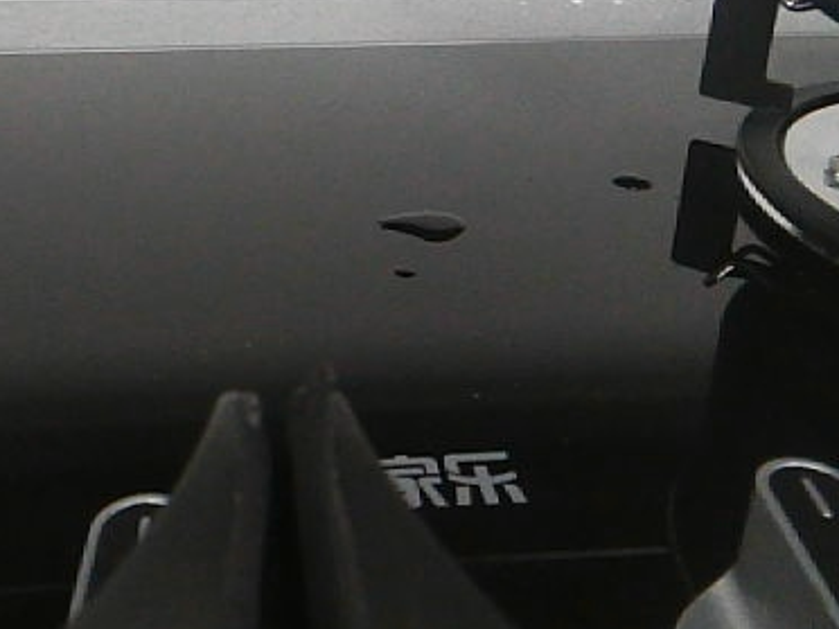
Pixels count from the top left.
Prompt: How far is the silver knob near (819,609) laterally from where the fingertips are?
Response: 73mm right

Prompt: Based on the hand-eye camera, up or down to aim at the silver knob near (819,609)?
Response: down

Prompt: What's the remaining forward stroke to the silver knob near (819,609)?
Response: 22mm

